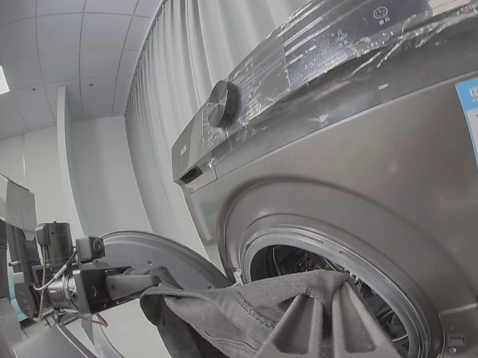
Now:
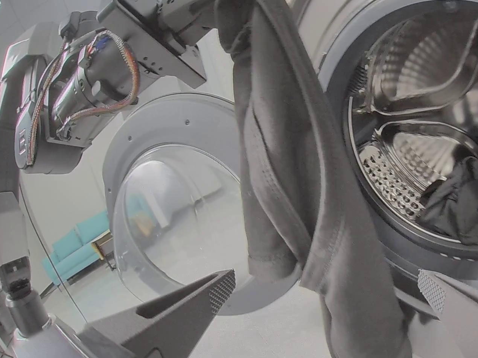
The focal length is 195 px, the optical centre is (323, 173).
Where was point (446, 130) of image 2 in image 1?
hidden
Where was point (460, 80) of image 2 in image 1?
hidden
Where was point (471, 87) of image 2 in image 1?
hidden
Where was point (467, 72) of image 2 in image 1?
hidden
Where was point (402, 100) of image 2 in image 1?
hidden
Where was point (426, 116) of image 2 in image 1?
hidden
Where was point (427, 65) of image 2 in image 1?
hidden
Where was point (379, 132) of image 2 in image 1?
hidden
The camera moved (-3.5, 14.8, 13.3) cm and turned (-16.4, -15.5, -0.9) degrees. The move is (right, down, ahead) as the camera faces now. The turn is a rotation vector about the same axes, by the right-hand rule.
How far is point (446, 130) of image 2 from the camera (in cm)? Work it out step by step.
Same point in image 1: hidden, so can't triangulate
Estimated depth ≈ 39.3 cm
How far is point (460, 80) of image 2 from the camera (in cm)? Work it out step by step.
Same point in image 1: hidden, so can't triangulate
Estimated depth ≈ 32.0 cm
